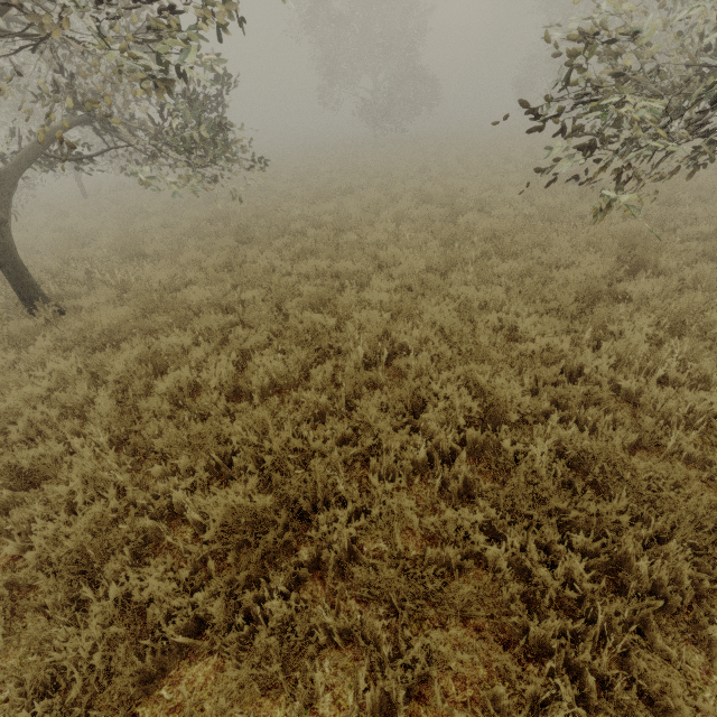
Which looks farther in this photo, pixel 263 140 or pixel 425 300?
pixel 263 140

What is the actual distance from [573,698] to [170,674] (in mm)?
2682

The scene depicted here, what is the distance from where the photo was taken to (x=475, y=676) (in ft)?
7.95

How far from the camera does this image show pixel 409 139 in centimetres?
3062

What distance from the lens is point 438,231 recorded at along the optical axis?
874cm

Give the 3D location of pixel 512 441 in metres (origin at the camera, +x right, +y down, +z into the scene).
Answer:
(1.59, 0.86, 3.70)

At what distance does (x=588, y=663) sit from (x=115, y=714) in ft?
9.79

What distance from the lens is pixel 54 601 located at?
9.32 feet

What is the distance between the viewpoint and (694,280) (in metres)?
5.85

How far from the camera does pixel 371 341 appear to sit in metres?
5.60

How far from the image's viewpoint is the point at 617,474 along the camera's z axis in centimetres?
323

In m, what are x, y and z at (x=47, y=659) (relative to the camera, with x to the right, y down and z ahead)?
(-2.04, 1.97, 2.35)

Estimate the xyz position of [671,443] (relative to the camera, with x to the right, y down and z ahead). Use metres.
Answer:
(2.94, 0.79, 3.37)

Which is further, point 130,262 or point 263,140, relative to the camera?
point 263,140

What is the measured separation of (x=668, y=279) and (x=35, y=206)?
87.3ft

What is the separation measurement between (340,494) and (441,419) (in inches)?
53.3

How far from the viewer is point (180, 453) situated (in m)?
3.87

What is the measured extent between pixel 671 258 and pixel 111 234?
54.9ft

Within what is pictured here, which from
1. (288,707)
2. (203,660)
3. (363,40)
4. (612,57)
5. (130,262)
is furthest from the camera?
(363,40)

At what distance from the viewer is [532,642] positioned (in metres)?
2.42

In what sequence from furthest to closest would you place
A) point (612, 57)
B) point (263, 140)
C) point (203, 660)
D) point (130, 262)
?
point (263, 140), point (130, 262), point (612, 57), point (203, 660)

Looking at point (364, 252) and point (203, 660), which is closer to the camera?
point (203, 660)
